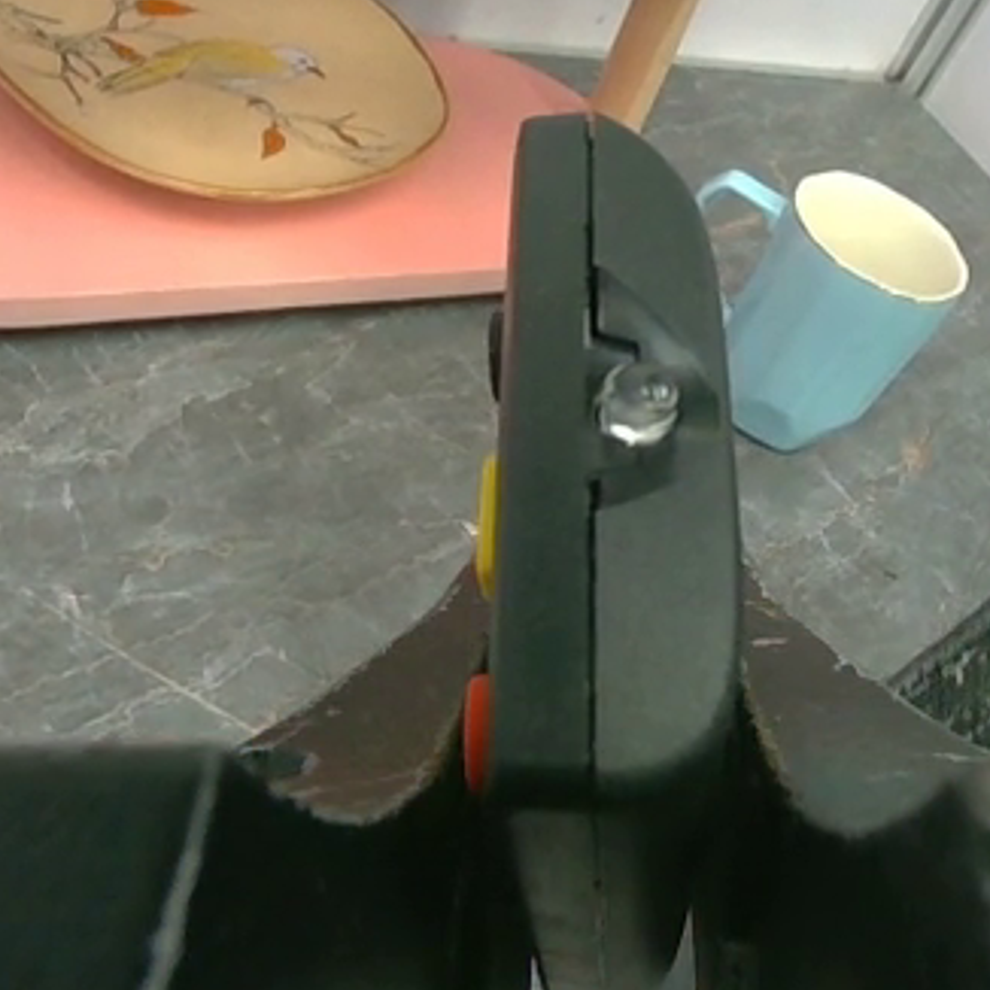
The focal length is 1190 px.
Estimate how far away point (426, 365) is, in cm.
50.7
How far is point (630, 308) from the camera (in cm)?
7.4
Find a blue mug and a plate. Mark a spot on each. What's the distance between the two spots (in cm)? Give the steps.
Blue mug: pixel (854, 280), depth ≈ 47.4 cm
Plate: pixel (195, 56), depth ≈ 52.7 cm
Offset in the image plane ≈ 30.2 cm
Depth offset = 52.7 - 47.4 = 5.3 cm
Total distance = sqrt(offset in the image plane^2 + depth offset^2) = sqrt(30.2^2 + 5.3^2) = 30.7 cm
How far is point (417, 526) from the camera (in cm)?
44.7
